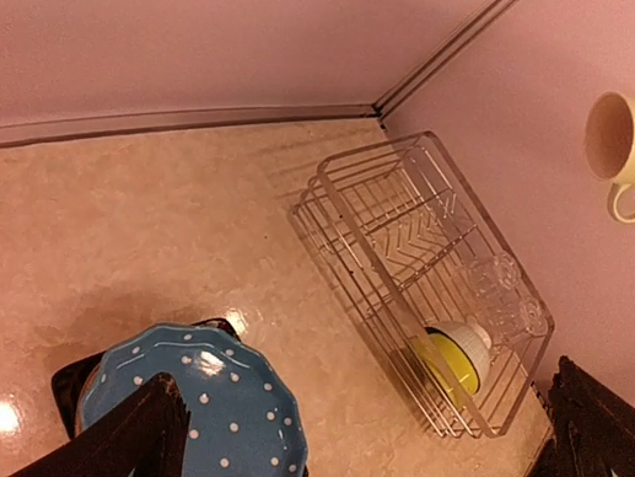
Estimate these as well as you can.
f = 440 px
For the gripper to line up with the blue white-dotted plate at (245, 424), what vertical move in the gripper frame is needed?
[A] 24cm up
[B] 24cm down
B
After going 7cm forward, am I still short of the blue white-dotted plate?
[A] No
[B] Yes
B
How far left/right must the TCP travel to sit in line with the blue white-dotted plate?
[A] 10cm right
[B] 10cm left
B
